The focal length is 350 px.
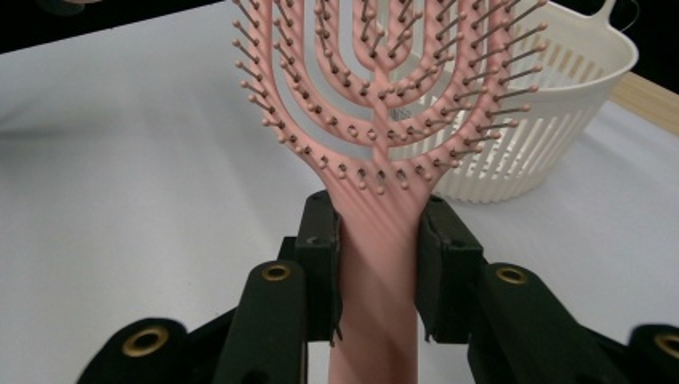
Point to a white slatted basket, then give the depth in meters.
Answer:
(545,120), 0.180 meters

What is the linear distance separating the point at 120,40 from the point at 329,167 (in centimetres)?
45.8

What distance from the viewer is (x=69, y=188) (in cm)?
27.0

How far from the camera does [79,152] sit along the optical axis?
0.29 meters

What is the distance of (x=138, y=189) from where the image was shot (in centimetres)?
26.7

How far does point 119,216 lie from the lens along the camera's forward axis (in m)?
0.25

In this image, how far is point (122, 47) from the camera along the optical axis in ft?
1.32

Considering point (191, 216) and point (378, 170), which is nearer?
point (378, 170)

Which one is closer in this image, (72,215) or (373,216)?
(373,216)

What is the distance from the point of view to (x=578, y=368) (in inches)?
1.78

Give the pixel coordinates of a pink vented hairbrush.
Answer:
(377, 120)

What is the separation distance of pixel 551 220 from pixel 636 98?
21.7cm

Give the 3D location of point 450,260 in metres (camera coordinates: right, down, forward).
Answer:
(0.022, 0.014, 0.070)

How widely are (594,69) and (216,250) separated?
0.26 meters

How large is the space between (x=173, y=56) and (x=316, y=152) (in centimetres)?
38.5

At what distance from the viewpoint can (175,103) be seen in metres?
0.33

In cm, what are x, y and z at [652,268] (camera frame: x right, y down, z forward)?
(19.3, 4.7, 21.3)

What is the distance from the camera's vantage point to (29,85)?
0.36 metres
